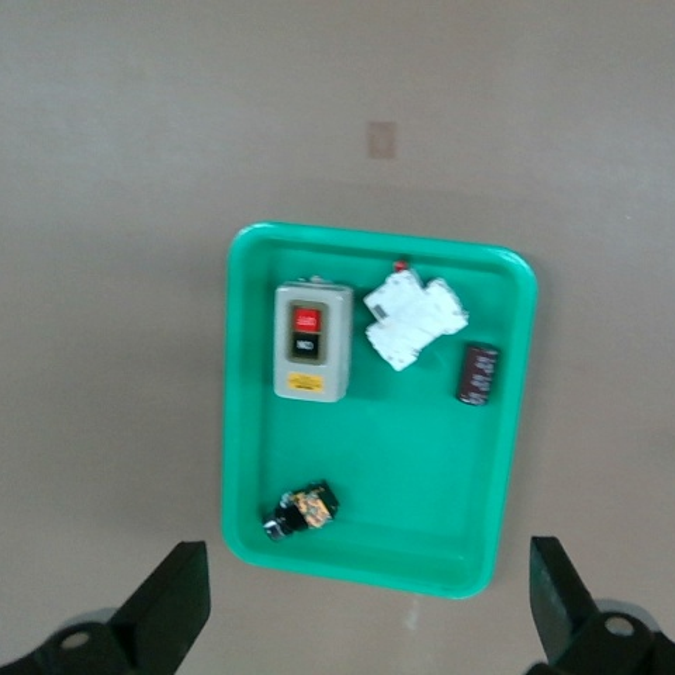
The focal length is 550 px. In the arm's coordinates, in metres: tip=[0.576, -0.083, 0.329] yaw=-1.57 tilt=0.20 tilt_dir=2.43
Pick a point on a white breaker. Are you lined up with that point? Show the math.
White breaker: pixel (409, 317)
Going straight down, the gripper lands at: (440, 334)
Gap right in the image: about -0.025 m
Gap up in the image: about 0.014 m
Image right, in the arm's axes = (cos(yaw), sin(yaw)) = (cos(-1.57), sin(-1.57)) = (0.001, -1.000)
Image up, in the arm's axes = (-sin(yaw), cos(yaw)) = (1.000, 0.001)
Move = gap right * image right + gap up * image up = -0.025 * (0.001, -1.000) + 0.014 * (1.000, 0.001) = (0.014, 0.025) m
Target = tip + move = (0.576, -0.083) + (0.014, 0.025) = (0.590, -0.058) m
Length of the move = sqrt(0.014^2 + 0.025^2) = 0.029 m
Lined up (within 0.02 m)? 0.029 >= 0.02, so no
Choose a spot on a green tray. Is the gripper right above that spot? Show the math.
Green tray: pixel (373, 549)
Going straight down, the gripper lands at: (440, 334)
Gap right in the image: about -0.070 m
Gap up in the image: about -0.225 m
Image right, in the arm's axes = (cos(yaw), sin(yaw)) = (cos(-1.57), sin(-1.57)) = (0.001, -1.000)
Image up, in the arm's axes = (-sin(yaw), cos(yaw)) = (1.000, 0.001)
Move = gap right * image right + gap up * image up = -0.070 * (0.001, -1.000) + (-0.225) * (1.000, 0.001) = (-0.225, 0.070) m
Target = tip + move = (0.576, -0.083) + (-0.225, 0.070) = (0.351, -0.013) m
Length of the move = sqrt((-0.225)^2 + 0.070^2) = 0.236 m
Lined up (within 0.02 m)? 0.236 >= 0.02, so no
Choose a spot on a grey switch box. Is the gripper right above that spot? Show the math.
Grey switch box: pixel (311, 343)
Going straight down, the gripper lands at: (440, 334)
Gap right in the image: about -0.105 m
Gap up in the image: about -0.005 m
Image right, in the arm's axes = (cos(yaw), sin(yaw)) = (cos(-1.57), sin(-1.57)) = (0.001, -1.000)
Image up, in the arm's axes = (-sin(yaw), cos(yaw)) = (1.000, 0.001)
Move = gap right * image right + gap up * image up = -0.105 * (0.001, -1.000) + (-0.005) * (1.000, 0.001) = (-0.005, 0.105) m
Target = tip + move = (0.576, -0.083) + (-0.005, 0.105) = (0.571, 0.022) m
Length of the move = sqrt((-0.005)^2 + 0.105^2) = 0.105 m
Lined up (within 0.02 m)? 0.105 >= 0.02, so no
